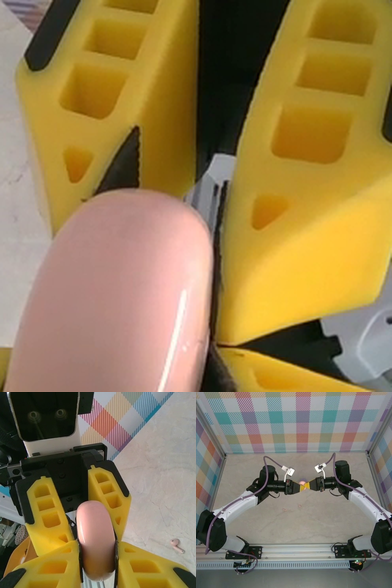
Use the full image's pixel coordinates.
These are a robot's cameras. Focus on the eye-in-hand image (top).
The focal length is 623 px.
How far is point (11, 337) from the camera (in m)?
0.42
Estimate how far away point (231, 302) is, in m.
0.09
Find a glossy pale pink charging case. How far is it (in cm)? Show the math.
Location: (109, 321)
Opposite edges: (15, 344), (200, 381)
Size in the image = sqrt((200 - 15)^2 + (381 - 344)^2) = 189 px
Real size ≈ 2.1 cm
Depth = focal length * real size / size in the image = 623 * 2.1 / 189 = 6.9 cm
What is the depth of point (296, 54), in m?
0.10
